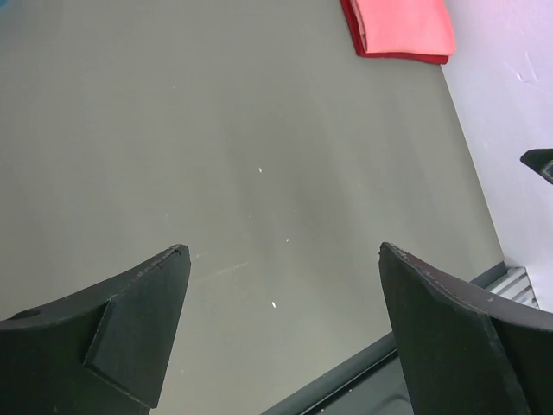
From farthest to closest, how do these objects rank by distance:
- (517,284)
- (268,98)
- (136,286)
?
(517,284), (268,98), (136,286)

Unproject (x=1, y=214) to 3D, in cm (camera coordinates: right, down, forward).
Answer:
(-27.9, 0.7, 33.3)

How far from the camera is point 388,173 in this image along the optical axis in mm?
607

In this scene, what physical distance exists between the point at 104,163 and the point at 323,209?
1.007 feet

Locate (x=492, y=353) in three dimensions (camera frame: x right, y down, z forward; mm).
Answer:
(43, 29, 67)

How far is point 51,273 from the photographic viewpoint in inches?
13.56

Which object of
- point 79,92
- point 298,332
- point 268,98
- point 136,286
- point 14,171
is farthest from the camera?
point 268,98

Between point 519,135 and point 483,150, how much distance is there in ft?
0.25

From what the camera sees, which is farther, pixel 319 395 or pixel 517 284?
pixel 517 284

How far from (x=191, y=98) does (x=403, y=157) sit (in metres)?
0.40

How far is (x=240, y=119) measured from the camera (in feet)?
1.58

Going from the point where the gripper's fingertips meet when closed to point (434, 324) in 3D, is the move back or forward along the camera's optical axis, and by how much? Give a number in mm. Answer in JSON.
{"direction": "back", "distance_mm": 56}

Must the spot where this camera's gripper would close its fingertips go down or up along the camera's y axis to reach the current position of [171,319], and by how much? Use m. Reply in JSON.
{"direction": "down", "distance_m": 0.022}

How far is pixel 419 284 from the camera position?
0.10 metres

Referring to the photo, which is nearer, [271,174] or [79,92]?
[79,92]

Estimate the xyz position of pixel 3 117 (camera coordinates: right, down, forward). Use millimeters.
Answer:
(-289, -95, 348)

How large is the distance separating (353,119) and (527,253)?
0.52 m

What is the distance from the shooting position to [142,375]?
0.10 m

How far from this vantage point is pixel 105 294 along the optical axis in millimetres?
89

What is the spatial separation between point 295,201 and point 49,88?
1.086 feet

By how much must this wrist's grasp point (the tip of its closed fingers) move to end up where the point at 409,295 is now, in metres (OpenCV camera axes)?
(0.042, 0.010, -0.037)

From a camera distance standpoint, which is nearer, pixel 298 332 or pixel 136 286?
pixel 136 286

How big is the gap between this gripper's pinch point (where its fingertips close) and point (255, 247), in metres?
0.31

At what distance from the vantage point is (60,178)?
0.36 m

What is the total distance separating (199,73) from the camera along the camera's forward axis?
46.2 cm

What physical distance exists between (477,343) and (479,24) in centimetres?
86.3

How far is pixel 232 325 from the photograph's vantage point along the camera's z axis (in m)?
0.42
